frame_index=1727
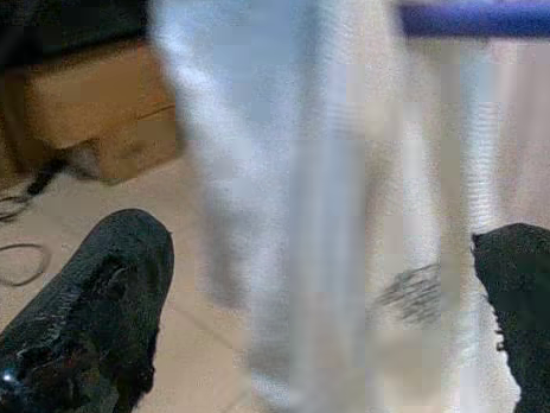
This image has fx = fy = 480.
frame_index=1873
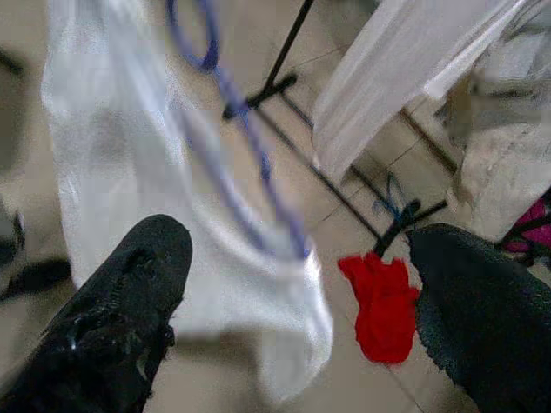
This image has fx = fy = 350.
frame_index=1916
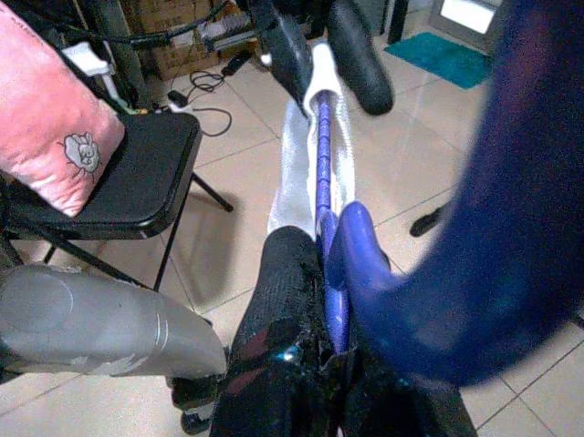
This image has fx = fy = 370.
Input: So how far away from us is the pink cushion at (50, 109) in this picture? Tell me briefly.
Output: 66.8 cm or so.
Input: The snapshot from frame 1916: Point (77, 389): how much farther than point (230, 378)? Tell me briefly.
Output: Just about 81.3 cm.
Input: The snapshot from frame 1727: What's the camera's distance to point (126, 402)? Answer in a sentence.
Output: Its depth is about 7.7 cm.
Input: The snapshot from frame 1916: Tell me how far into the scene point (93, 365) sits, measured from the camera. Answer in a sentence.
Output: It's 35.3 cm away.
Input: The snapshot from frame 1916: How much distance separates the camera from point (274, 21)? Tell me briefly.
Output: Roughly 19.8 cm from the viewpoint.
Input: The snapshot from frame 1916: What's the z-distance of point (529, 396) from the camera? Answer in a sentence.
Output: The camera is 82.5 cm from point (529, 396).
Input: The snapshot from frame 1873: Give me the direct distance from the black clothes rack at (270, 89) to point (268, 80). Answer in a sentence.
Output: It's about 5.5 cm.
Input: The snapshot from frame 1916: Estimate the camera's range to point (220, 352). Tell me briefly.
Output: Depth: 54.0 cm.
